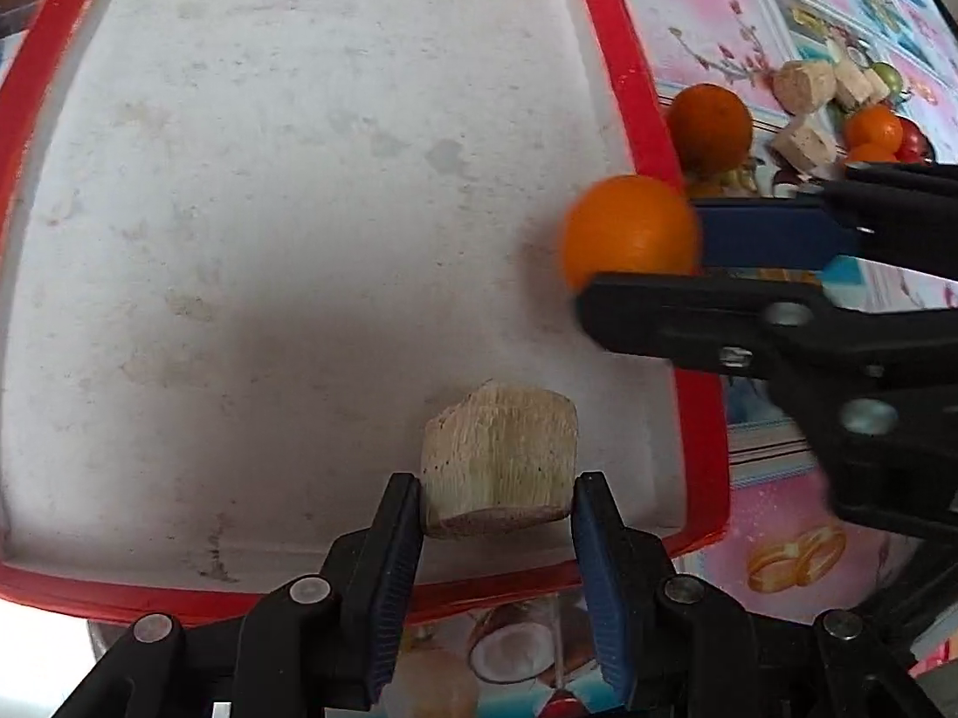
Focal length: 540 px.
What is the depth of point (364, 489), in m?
0.13
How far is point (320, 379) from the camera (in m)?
0.13
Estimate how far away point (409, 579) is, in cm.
9.6
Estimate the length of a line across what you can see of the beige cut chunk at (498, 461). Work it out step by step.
Real size ≈ 3.3 cm
Edges: (422, 458), (575, 464)
Size in pixels = √((575 − 422)² + (464 − 458)²) = 153 px
